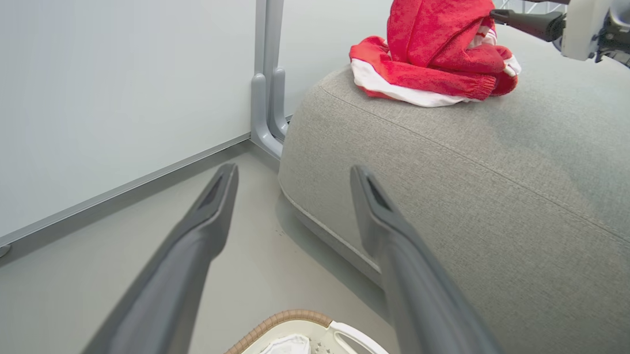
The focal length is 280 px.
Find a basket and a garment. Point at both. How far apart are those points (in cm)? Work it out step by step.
Basket: pixel (297, 321), depth ~ 35.5 cm
Garment: pixel (440, 65), depth ~ 36.9 cm
Difference in the image plane ~ 38.8 cm
Depth difference = 36.9 - 35.5 = 1.4 cm
Total distance = sqrt(difference in the image plane**2 + depth difference**2) = sqrt(38.8**2 + 1.4**2) = 38.8 cm
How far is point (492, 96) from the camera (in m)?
0.38
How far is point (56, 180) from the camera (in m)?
0.48
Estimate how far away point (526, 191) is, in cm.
29.0
